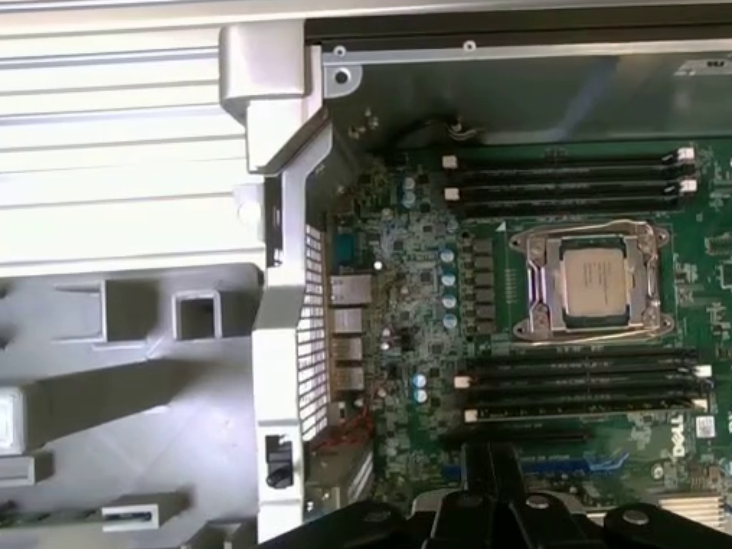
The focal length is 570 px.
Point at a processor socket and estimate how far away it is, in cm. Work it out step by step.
Location: (594, 273)
Edge pixels: (528, 286), (657, 278)
Apparent size = √((657 - 528)² + (286 - 278)²) = 129 px
Real size ≈ 8.2 cm
Depth = focal length · real size / apparent size = 570 · 8.2 / 129 = 36.2 cm
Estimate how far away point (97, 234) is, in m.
0.387
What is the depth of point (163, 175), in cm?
38.9
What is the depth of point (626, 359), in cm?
35.6
